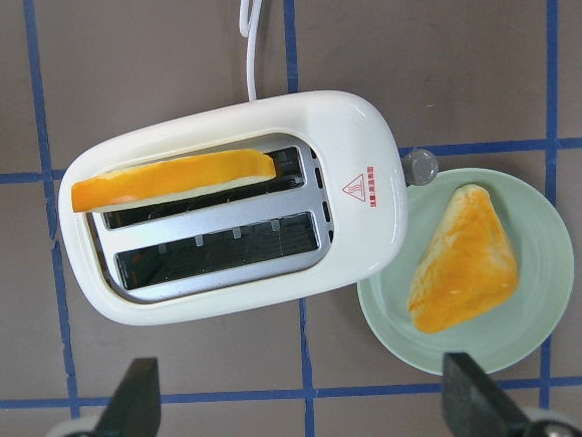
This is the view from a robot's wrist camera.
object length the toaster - 21.9 cm
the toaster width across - 12.7 cm
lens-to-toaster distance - 29.5 cm
